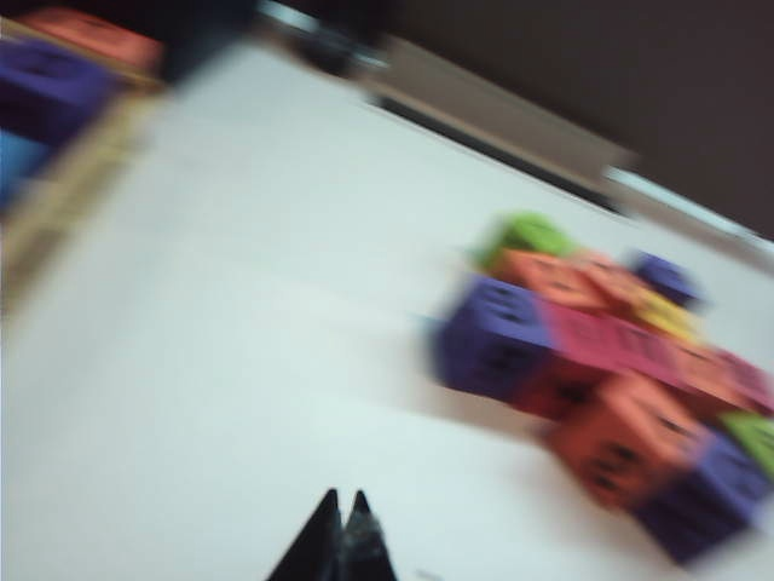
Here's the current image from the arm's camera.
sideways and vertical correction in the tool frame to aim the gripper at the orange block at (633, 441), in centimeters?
Right: 13.1cm, down: 12.9cm
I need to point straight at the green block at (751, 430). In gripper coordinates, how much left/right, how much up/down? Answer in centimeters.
Right: 22.9cm, down: 16.3cm
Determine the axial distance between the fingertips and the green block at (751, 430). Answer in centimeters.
Approximately 19.7cm
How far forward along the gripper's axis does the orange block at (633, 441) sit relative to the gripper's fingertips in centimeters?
Approximately 15.2cm
